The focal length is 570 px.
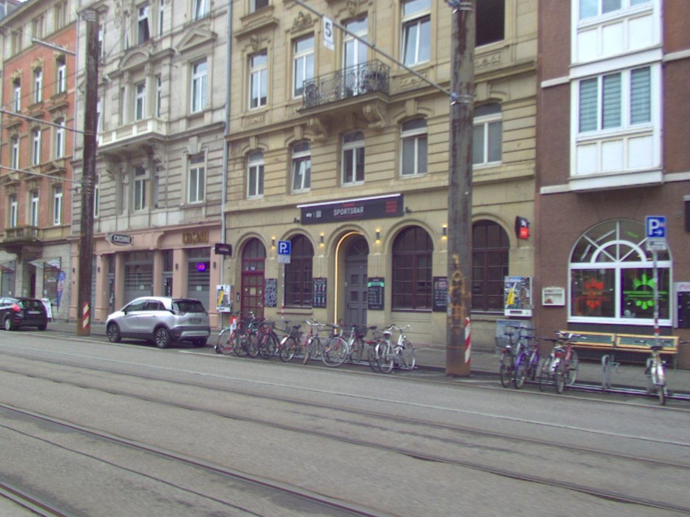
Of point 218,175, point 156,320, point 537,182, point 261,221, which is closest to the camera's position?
point 537,182

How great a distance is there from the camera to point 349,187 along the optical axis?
19.1m

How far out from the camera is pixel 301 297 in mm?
20378

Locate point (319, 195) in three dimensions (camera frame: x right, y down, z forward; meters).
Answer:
(-0.91, -2.09, 19.82)

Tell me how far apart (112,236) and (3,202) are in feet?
46.9

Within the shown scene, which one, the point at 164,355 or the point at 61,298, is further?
the point at 61,298

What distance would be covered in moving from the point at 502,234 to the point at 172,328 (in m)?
10.8

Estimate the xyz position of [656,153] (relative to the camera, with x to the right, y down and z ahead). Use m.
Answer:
(6.94, -2.28, 14.12)

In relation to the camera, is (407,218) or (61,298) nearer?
(407,218)

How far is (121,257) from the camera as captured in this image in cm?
2632

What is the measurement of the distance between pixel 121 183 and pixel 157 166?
340cm

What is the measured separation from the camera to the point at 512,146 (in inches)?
644

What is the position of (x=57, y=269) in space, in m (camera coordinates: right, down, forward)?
(-15.33, 0.53, 28.95)

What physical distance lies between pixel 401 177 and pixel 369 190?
1.04 m

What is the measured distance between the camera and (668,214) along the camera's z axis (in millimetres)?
14268

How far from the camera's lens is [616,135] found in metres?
14.6

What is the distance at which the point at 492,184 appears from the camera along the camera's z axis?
16.6 metres

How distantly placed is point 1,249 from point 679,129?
34.2m

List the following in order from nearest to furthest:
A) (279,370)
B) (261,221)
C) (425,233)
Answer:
(279,370)
(425,233)
(261,221)

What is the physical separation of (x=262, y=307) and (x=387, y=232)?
600 centimetres

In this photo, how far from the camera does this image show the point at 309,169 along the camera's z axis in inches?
790

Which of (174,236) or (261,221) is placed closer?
(261,221)

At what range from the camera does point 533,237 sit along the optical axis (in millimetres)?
15922
